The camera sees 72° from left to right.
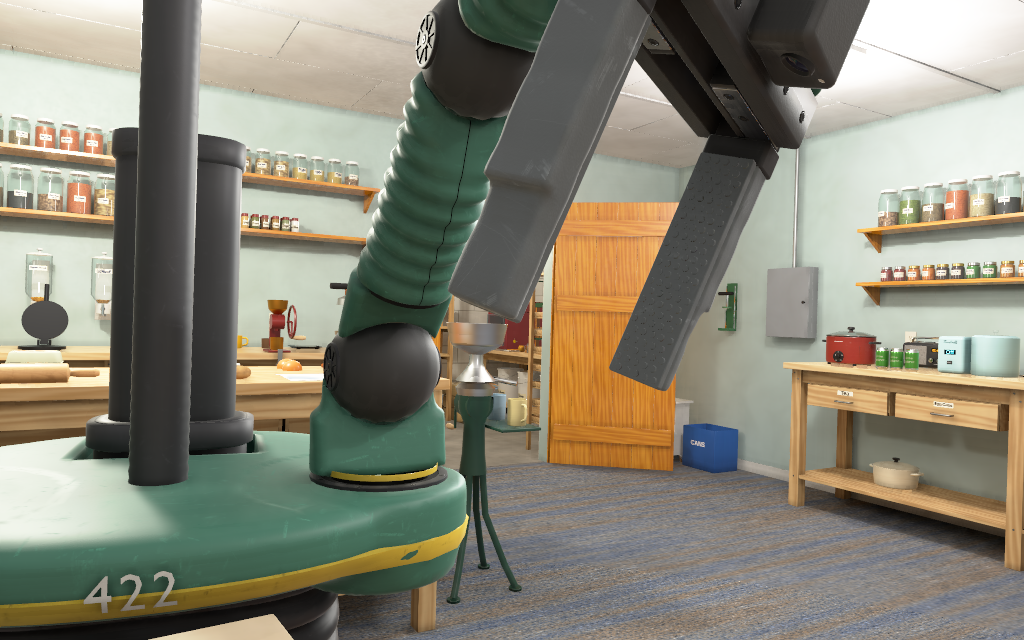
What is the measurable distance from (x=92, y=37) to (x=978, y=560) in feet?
16.888

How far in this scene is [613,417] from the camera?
538.1cm

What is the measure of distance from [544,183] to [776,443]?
547.4 cm

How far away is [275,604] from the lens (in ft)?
2.039

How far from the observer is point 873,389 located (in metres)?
3.993

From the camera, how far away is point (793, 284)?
5.000m

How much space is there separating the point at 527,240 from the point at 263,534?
0.423 m

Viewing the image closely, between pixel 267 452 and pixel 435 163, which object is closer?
pixel 435 163

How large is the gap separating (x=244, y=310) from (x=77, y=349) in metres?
0.981

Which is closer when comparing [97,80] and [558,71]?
[558,71]

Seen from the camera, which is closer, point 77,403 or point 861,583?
point 77,403

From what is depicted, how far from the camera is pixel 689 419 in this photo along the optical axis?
599.9cm

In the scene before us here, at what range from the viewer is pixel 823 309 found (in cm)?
490.1

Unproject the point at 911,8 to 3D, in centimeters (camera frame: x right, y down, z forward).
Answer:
(169.5, -132.1, 298.1)

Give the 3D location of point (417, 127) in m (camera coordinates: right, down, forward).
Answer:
(-0.070, -0.144, 0.524)

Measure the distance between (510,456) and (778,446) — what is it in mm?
2065

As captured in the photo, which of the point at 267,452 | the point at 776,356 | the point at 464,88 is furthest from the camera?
the point at 776,356

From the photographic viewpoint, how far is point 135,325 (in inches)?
24.58

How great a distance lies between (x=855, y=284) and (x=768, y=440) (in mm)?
1335

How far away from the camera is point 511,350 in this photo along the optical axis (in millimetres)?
7430

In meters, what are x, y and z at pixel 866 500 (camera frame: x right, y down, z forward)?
(2.309, 1.176, 4.577)

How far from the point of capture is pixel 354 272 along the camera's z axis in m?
0.640

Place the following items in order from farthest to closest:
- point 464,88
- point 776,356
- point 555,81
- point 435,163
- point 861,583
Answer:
point 776,356
point 861,583
point 435,163
point 464,88
point 555,81
